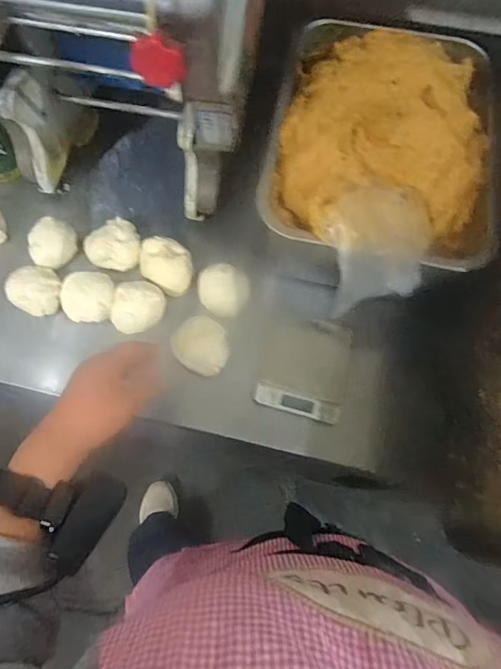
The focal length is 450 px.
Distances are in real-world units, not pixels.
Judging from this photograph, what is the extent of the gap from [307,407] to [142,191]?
0.396m

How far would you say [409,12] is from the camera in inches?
33.26

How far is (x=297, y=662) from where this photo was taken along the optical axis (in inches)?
8.25

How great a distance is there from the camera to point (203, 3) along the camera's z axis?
326mm

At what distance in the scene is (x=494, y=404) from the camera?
1.479ft

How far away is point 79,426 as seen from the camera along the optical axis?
376mm

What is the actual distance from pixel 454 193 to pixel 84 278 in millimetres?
461

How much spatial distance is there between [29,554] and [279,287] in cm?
43.4

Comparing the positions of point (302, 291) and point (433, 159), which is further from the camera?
point (302, 291)

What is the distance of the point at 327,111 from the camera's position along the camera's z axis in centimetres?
51.9

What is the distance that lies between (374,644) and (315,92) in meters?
0.539

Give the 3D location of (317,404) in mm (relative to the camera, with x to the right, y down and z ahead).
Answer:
(80, 83, 567)

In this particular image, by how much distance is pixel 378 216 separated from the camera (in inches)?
19.06

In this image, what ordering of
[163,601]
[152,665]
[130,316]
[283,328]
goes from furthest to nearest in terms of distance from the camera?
1. [283,328]
2. [130,316]
3. [163,601]
4. [152,665]

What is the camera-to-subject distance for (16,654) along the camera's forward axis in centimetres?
29.3

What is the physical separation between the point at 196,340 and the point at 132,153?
339 millimetres

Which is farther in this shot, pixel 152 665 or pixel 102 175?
pixel 102 175

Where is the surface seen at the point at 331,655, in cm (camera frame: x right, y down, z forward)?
(3.6, 14.6, 22.3)

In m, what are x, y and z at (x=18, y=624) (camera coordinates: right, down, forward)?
(-0.153, 0.189, 0.300)

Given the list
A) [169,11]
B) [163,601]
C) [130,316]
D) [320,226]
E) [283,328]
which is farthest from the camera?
[283,328]

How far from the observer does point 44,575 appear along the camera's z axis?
1.044ft

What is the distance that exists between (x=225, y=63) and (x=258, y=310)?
34.5 centimetres

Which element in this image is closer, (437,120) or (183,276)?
(437,120)
